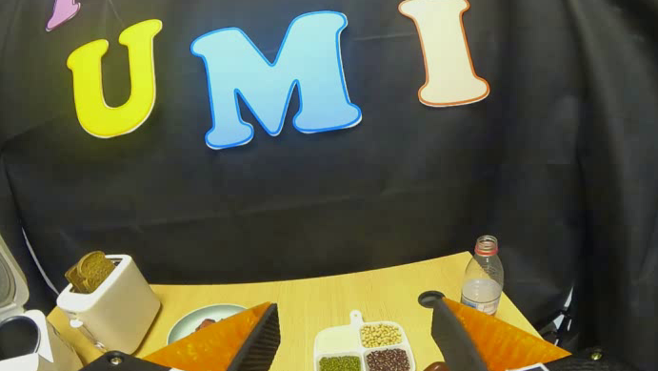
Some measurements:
is the surface at (601, 139) more distant from the lens than the surface at (197, 6)
True or false?
False.
Need depth of the surface at (326, 144) from the camera.
Approximately 28 in.
Measure the surface at (601, 139) to the surface at (207, 38), straight line.
Approximately 41 in.
How far does the camera sit from the surface at (258, 163)?
Approximately 28 in.
Depth estimate for the surface at (125, 104), please.
Approximately 26 in.
Next, the distance between the surface at (197, 6) and the surface at (125, 104).
Approximately 14 in.
Quick one: depth of the surface at (207, 38)?
Approximately 26 in.
Tell me the distance between the camera and the surface at (556, 140).
Approximately 27 in.
